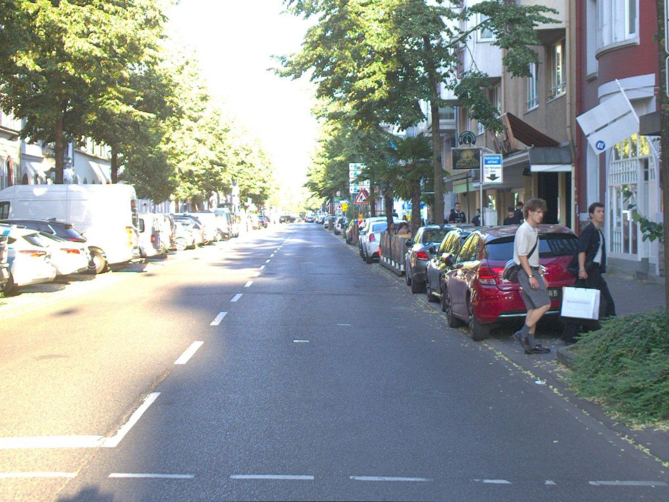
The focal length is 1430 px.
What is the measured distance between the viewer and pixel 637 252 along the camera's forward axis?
32977 millimetres

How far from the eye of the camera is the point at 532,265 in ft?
53.7

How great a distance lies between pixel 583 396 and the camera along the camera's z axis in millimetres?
12822

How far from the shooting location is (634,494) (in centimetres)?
838

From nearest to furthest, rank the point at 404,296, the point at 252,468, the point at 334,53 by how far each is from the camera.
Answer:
1. the point at 252,468
2. the point at 404,296
3. the point at 334,53

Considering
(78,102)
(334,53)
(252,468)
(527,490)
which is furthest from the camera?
(78,102)

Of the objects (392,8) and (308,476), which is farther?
(392,8)

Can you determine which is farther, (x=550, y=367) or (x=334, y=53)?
(x=334, y=53)

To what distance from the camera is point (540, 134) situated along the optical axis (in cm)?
4277

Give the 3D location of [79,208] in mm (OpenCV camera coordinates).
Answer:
(-7411, -1238, 41596)

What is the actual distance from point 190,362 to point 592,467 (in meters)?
6.89

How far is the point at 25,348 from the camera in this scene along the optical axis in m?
17.8

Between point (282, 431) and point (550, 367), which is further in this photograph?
point (550, 367)

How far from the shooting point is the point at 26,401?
12.3m

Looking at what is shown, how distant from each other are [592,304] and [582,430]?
6.25 metres

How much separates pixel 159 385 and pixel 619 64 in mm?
20941

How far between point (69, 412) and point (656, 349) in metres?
5.11

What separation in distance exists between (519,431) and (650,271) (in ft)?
70.3

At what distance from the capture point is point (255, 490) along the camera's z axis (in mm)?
8228

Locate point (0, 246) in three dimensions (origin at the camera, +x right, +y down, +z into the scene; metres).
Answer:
(-6.49, -0.09, 27.75)

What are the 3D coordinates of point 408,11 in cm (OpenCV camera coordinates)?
(180, -579, 3497)

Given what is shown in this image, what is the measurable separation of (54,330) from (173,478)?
1294 centimetres

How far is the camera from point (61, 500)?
7.90 metres
